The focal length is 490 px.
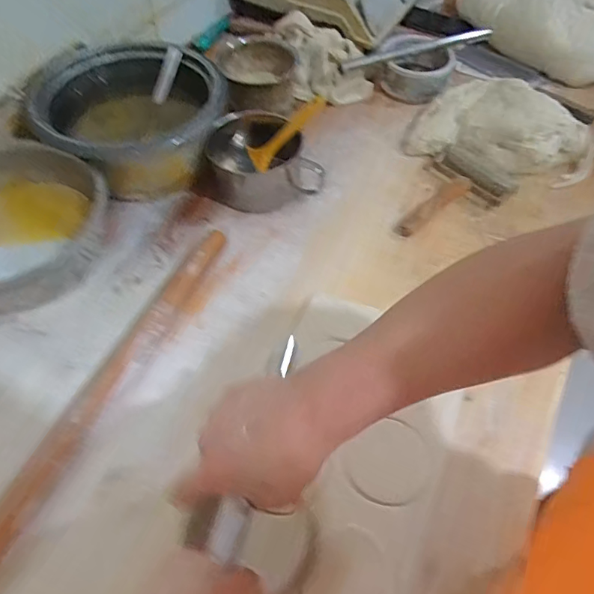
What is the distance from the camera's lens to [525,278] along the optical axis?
0.302 meters

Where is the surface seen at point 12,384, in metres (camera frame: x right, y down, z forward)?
(-0.316, 0.098, 0.569)

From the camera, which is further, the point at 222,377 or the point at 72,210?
the point at 72,210

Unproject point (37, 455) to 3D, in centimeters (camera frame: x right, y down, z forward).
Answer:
(-24.9, 15.2, 48.9)

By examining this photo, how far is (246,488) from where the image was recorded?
1.085 ft

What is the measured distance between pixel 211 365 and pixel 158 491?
0.148 meters

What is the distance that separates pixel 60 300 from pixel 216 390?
0.227 meters

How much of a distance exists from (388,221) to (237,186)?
228mm

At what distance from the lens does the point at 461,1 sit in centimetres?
91.5

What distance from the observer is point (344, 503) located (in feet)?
1.582

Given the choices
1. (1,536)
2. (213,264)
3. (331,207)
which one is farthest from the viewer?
(331,207)

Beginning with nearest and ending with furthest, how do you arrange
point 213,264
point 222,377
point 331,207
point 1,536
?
point 1,536, point 222,377, point 213,264, point 331,207

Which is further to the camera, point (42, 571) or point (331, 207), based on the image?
point (331, 207)

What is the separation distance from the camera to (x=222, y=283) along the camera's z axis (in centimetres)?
64.2

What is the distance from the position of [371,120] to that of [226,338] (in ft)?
1.553

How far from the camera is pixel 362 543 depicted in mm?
457

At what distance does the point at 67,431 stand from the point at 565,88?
960mm

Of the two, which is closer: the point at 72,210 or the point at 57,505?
the point at 57,505

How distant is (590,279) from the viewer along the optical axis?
262mm

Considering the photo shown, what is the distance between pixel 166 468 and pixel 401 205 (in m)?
0.492

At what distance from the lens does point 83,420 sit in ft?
1.687

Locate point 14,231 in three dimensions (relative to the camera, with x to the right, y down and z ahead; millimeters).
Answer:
(-351, -82, 637)

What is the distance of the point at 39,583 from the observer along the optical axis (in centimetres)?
45.4
